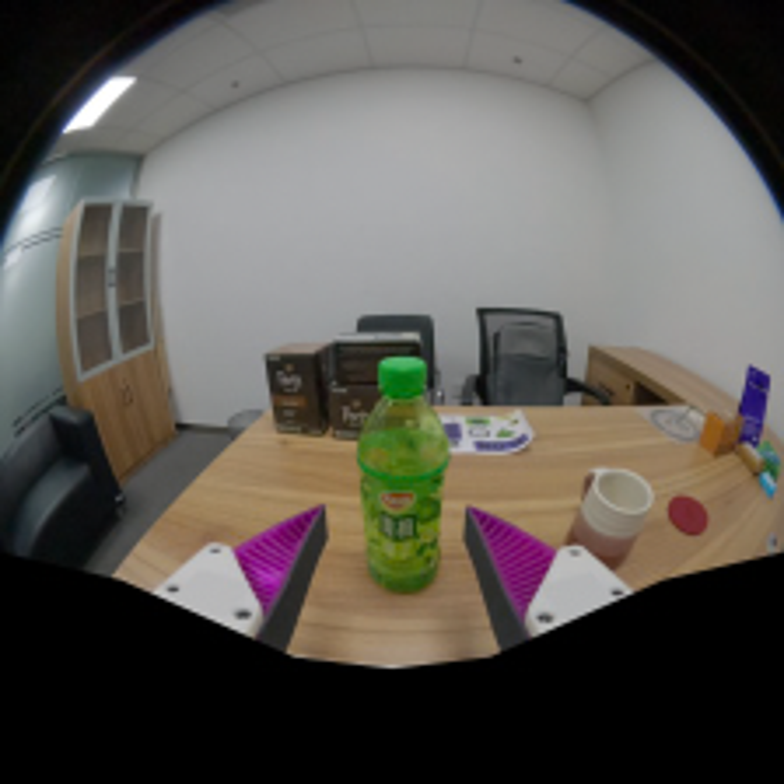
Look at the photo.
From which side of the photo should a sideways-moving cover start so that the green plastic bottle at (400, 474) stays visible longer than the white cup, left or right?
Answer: Right.
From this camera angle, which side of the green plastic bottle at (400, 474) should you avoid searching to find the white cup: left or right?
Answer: Left.
